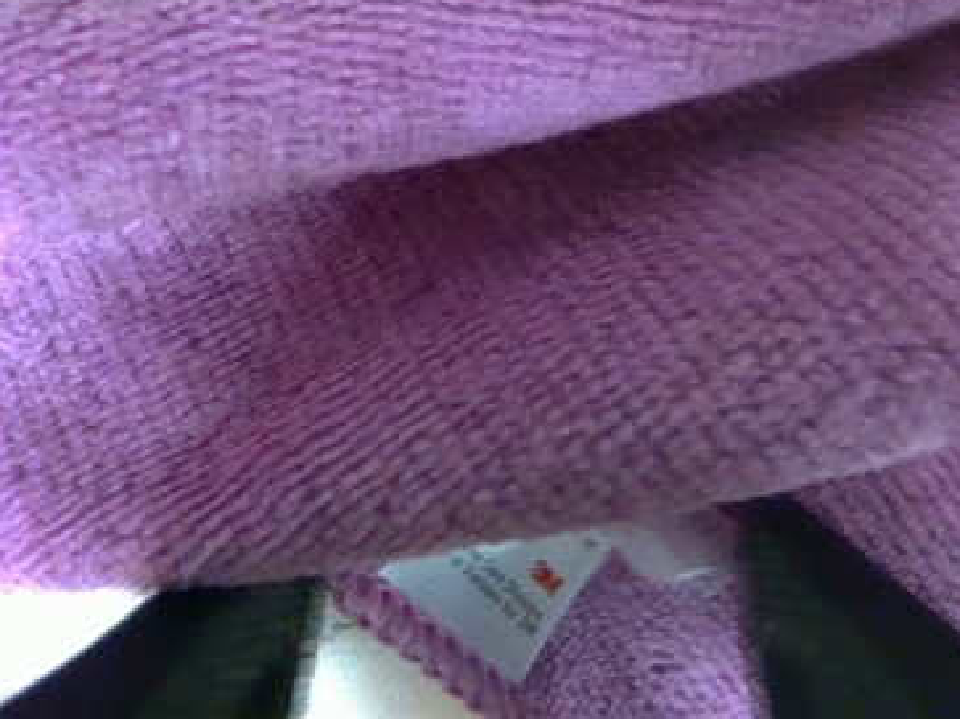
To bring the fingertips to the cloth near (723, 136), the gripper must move 2cm right, 5cm up and 0cm forward.
